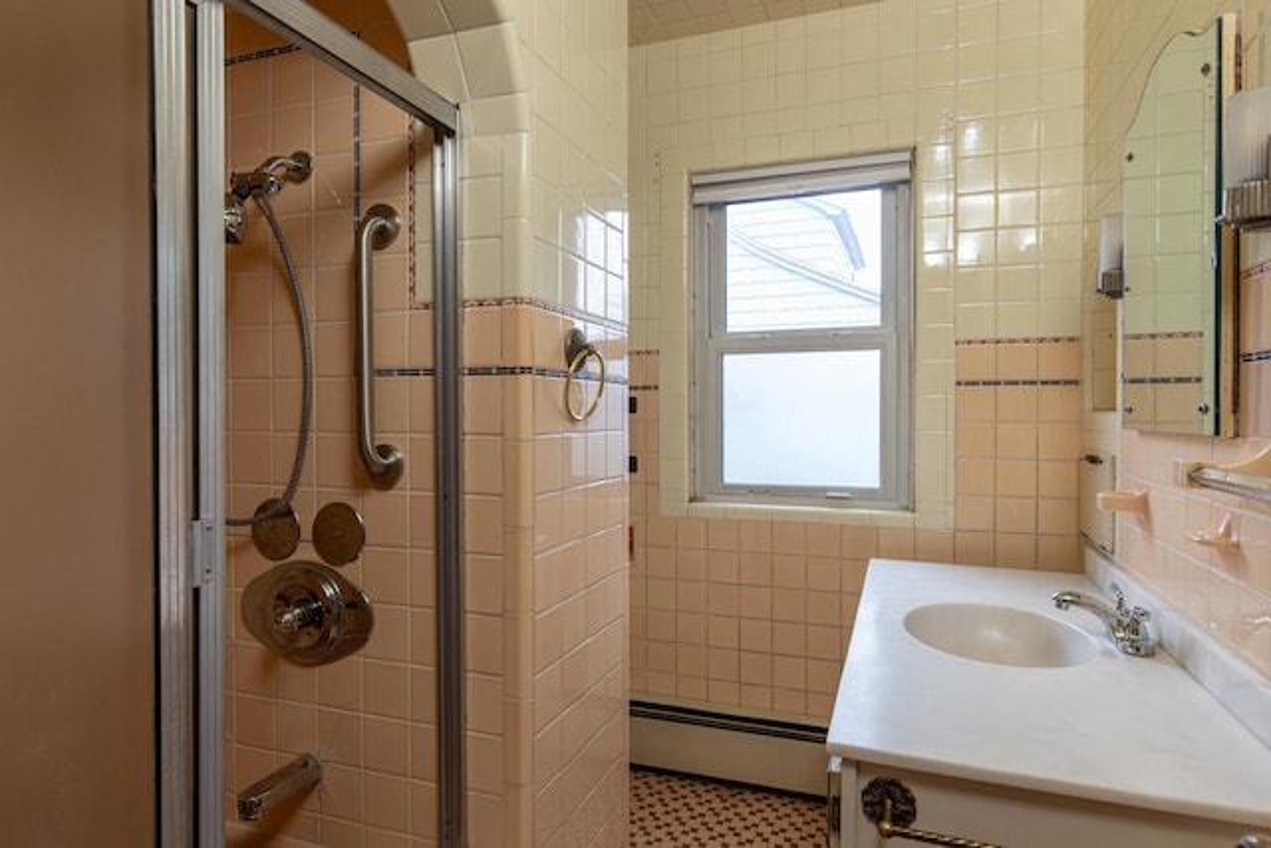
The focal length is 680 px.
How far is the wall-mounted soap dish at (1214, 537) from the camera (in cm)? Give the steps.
Edge pixels: (1191, 538), (1238, 538)
Physical size ≈ 7.8 cm
Size in the image = 1238 - 1191 = 47 px
Distance = focal length * physical size / size in the image = 680 * 7.8 / 47 = 112.9 cm
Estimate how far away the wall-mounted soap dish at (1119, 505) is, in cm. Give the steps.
Edge pixels: (1096, 503), (1148, 505)
Physical size ≈ 11.4 cm
Size in the image = sqrt((1148 - 1096)^2 + (505 - 503)^2) = 52 px
Distance = focal length * physical size / size in the image = 680 * 11.4 / 52 = 149.1 cm
